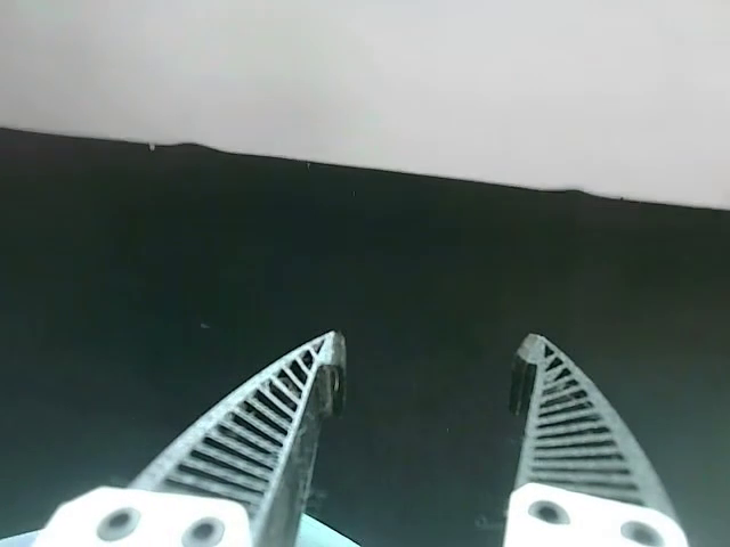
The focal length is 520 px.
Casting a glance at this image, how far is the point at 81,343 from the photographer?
1.596 ft

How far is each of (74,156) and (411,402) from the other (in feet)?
1.72

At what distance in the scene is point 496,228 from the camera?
21.02 inches

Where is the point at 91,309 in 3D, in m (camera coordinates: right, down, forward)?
(-0.262, 0.043, 0.510)

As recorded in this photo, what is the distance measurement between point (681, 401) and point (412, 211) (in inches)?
11.69

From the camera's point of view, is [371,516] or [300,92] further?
[300,92]

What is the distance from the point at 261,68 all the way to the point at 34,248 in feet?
1.03

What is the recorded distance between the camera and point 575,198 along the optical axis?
0.55 meters

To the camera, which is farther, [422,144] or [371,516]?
[422,144]

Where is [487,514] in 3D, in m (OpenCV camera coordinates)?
(0.092, 0.178, 0.373)

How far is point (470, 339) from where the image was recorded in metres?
0.46

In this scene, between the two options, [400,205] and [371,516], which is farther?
[400,205]

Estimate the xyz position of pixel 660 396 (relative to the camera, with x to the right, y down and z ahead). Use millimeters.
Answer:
(242, 105, 417)

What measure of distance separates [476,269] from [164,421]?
31.2 centimetres

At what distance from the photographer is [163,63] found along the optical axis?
0.57 metres

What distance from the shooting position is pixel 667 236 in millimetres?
512

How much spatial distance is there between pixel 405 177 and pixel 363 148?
59 mm

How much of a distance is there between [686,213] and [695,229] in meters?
0.02

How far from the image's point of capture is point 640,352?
1.446 feet

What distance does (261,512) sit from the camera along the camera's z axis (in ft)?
0.27

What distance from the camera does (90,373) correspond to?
467mm
